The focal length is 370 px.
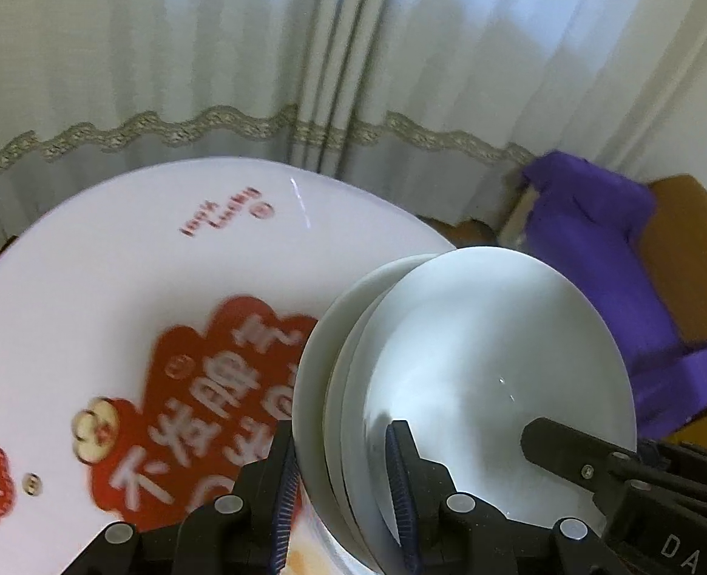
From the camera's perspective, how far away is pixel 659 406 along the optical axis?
979 mm

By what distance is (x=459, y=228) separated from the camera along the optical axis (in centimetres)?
171.1

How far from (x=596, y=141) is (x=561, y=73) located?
43.5 centimetres

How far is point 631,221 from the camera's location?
1476 mm

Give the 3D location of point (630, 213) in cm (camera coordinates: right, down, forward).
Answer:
(128.6, -39.3, 145.2)

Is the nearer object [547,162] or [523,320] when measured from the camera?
[523,320]

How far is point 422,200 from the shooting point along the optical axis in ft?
5.03

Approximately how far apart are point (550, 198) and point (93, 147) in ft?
5.46

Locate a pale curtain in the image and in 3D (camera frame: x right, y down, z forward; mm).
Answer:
(280, 64), at (-197, -636, 953)

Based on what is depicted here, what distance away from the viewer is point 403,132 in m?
1.26

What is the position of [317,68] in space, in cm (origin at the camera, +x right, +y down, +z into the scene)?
(-9.4, -61.3, 95.4)

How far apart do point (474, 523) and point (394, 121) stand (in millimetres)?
1297

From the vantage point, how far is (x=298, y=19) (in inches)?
33.26

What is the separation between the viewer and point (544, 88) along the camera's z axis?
3.771 ft

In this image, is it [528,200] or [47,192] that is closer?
[47,192]

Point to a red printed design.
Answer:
(195, 398)

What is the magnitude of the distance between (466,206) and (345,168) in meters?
0.58

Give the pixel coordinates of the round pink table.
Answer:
(98, 277)

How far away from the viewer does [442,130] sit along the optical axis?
127.6cm

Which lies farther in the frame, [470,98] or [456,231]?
[456,231]
